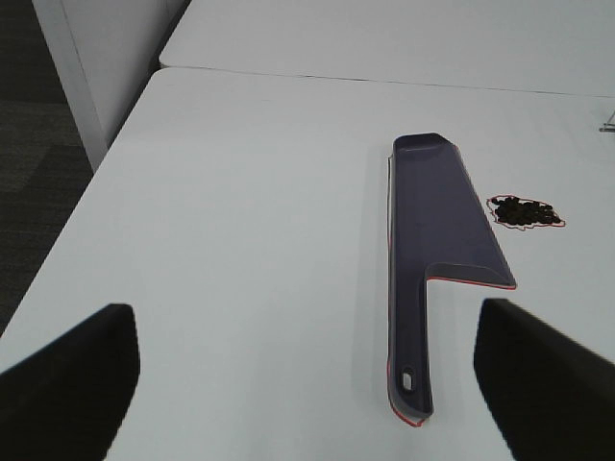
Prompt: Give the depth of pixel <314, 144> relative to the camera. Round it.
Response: About 58cm.

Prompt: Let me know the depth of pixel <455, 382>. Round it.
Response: About 38cm.

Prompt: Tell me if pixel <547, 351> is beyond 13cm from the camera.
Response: No.

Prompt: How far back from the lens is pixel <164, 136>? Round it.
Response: About 57cm.

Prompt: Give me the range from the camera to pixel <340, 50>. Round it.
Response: About 74cm.

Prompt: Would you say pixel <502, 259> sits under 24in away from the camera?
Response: Yes.

